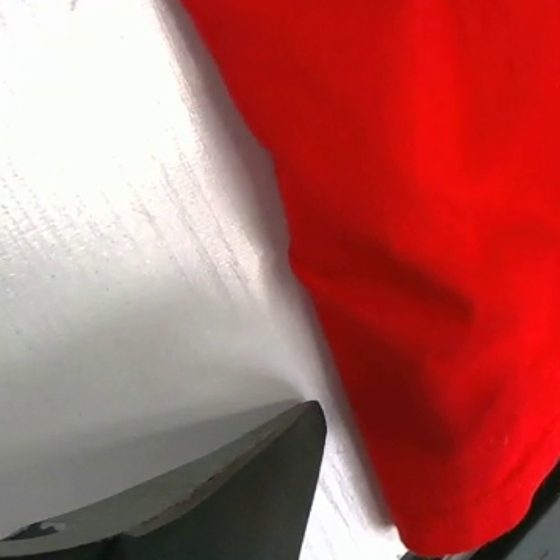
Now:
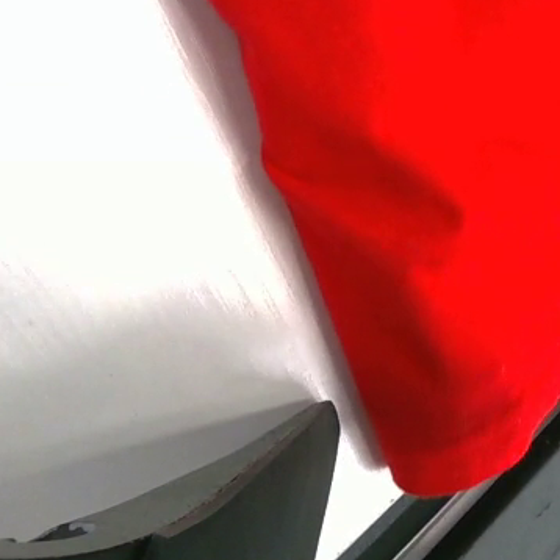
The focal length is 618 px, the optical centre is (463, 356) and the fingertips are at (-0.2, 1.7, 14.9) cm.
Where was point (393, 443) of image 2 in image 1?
[401, 504]
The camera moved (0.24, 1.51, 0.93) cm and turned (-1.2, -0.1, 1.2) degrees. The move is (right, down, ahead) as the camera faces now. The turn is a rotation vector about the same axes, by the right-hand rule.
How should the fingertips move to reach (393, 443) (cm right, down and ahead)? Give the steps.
Same point in image 1: (401, 504)
Lens distortion: small
Without the rotation = (401, 504) rotated by (1.2, 0.1, -1.2) degrees = (405, 492)
Disparity in y = 492 − 443 = 49 px
Pixels from centre = 492 − 356 = 136 px
Depth = (focal length × move down − pixels from centre × move ahead) ÷ disparity = (618 × 1.51 − 136 × 0.93) ÷ 49 = (933.18 − 126.48) ÷ 49 = 806.7 ÷ 49 = 16.5 cm
Right of the camera = (x − centre x) × depth ÷ focal length = (393 − 463) × 16.5 ÷ 618 = -1.9 cm
Down from the camera = (y − centre y) × depth ÷ focal length = (443 − 356) × 16.5 ÷ 618 = 2.3 cm
From the fingertips = (right, down, depth) − fingertips = (-1.9, 2.3, 16.5) − (-0.2, 1.7, 14.9) = (-1.7, 0.6, 1.6) cm
If I closed now, would that point be between the fingertips? maybe
